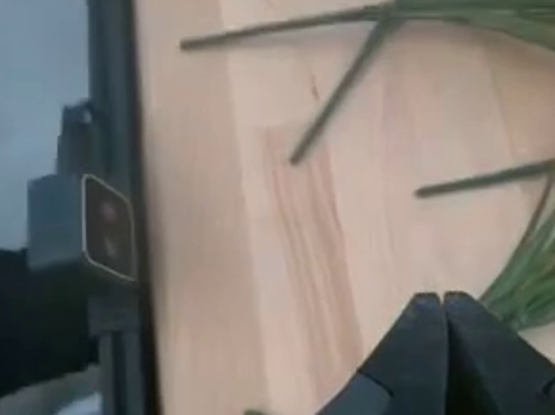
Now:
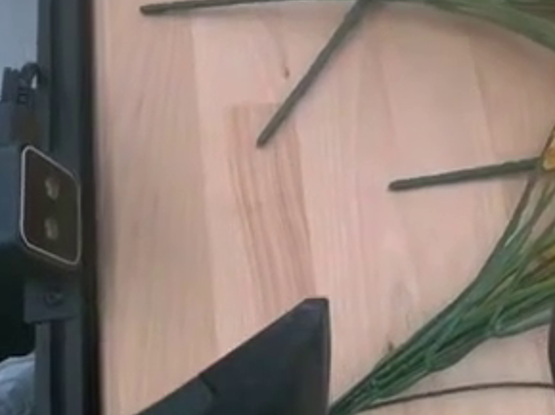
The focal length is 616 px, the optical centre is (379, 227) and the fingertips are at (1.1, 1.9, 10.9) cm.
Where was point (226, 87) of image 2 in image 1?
[260, 110]
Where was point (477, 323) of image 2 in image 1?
[505, 317]
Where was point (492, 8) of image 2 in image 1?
[506, 20]
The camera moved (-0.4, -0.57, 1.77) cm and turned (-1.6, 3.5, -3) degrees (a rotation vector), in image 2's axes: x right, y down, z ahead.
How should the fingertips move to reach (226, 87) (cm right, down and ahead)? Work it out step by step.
In image 1: (260, 110)
Lens distortion: small
Without the rotation = (260, 110) rotated by (1.6, -3.5, 3) degrees = (227, 83)
Disparity in y = 83 − 87 = -4 px, too small to triangulate
Estimated depth ≈ 30.0 cm
Right of the camera = (x − centre x) × depth / focal length = (226 − 379) × 30.0 / 616 = -7.5 cm
Down from the camera = (y − centre y) × depth / focal length = (87 − 227) × 30.0 / 616 = -6.8 cm
From the fingertips = (right, down, depth) − fingertips = (-7.5, -6.8, 30.0) − (1.1, 1.9, 10.9) = (-8.6, -8.7, 19.1) cm
If I closed now, would that point be between the fingertips? no
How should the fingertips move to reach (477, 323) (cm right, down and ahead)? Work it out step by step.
In image 1: (505, 317)
Lens distortion: small
Without the rotation = (505, 317) rotated by (1.6, -3.5, 3) degrees = (462, 304)
Disparity in y = 304 − 323 = -19 px
Pixels from centre = 304 − 227 = 77 px
Depth = (focal length × move down − pixels from centre × move ahead) / disparity = (616 × (-0.57) − 77 × 1.77) / (-19) = (-351.12 − 136.29) / (-19) = -487.41 / (-19) = 25.7 cm
Right of the camera = (x − centre x) × depth / focal length = (477 − 379) × 25.7 / 616 = 4.1 cm
Down from the camera = (y − centre y) × depth / focal length = (323 − 227) × 25.7 / 616 = 4.0 cm
From the fingertips = (right, down, depth) − fingertips = (4.1, 4.0, 25.7) − (1.1, 1.9, 10.9) = (3.0, 2.1, 14.8) cm
If I closed now, would that point be between the fingertips? no
